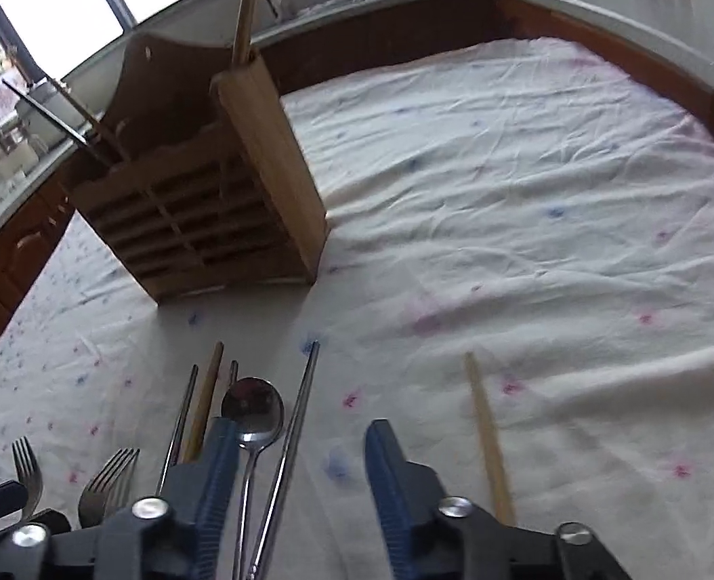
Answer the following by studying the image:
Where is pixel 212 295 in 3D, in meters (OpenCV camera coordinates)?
(-0.099, 0.003, 0.274)

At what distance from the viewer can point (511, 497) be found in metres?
0.132

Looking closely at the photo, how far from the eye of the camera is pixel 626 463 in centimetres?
12.4

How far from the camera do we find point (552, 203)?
0.770 feet

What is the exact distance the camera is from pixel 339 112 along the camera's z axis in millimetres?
436

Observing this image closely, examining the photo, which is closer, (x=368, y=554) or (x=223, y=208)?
(x=368, y=554)

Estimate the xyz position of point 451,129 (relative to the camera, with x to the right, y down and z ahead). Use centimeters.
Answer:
(8.4, -13.9, 33.6)

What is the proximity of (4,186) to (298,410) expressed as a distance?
149.9cm

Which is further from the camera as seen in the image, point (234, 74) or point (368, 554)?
point (234, 74)

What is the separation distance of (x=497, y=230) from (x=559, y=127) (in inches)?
5.56

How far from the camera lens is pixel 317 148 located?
1.267ft

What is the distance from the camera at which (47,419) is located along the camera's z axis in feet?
0.773

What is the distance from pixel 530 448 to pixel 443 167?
0.702 feet

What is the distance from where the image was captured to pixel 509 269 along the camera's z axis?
0.210m

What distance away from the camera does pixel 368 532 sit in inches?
5.46

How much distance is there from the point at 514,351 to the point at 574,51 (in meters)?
0.427

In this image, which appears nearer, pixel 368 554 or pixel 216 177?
pixel 368 554

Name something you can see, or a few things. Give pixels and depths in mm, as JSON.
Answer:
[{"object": "steel chopstick", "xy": [286, 467], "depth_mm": 168}, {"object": "slatted wooden caddy", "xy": [215, 209], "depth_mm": 221}, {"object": "lone wooden chopstick", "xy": [490, 453], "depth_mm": 148}, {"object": "steel spoon", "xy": [253, 419], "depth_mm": 178}]
